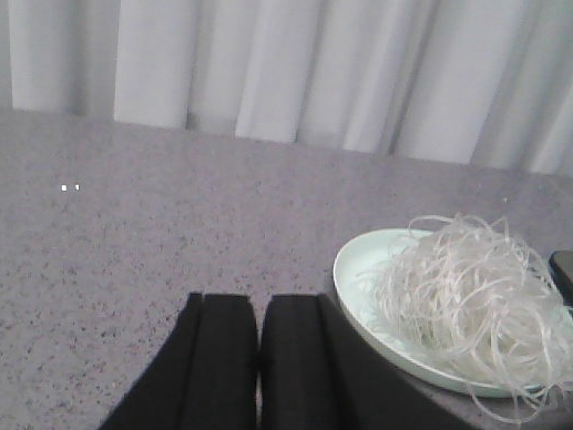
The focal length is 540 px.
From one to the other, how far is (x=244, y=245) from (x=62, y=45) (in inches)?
14.36

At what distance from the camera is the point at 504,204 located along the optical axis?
651 mm

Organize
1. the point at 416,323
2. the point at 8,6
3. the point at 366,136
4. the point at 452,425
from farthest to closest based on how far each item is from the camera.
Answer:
the point at 366,136 → the point at 8,6 → the point at 416,323 → the point at 452,425

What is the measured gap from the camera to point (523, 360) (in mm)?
338

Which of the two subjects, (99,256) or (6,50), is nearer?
(99,256)

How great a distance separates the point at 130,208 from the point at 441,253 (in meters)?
0.278

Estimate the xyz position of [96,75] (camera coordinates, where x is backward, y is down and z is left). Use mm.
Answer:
(-674, -175, 238)

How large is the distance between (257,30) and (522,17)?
0.314 meters

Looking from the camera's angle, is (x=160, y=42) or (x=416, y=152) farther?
(x=416, y=152)

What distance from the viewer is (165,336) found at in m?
0.369

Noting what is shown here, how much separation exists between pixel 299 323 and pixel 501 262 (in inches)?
12.21

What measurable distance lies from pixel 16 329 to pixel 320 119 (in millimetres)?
477

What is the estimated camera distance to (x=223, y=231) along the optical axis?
495 mm

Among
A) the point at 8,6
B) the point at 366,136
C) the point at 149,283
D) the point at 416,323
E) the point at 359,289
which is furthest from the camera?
the point at 366,136

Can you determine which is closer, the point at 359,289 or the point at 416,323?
the point at 416,323

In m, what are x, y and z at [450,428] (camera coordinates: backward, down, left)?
(-0.072, 0.027, -0.021)

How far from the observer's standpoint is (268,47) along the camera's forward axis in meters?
0.642

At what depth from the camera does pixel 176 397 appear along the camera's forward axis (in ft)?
0.258

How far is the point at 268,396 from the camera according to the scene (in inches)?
3.39

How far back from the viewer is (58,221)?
1.523 feet

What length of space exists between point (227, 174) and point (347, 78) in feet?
0.704

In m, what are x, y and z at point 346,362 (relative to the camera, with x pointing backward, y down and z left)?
(-0.086, 0.023, -0.009)

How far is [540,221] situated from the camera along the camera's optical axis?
628 mm
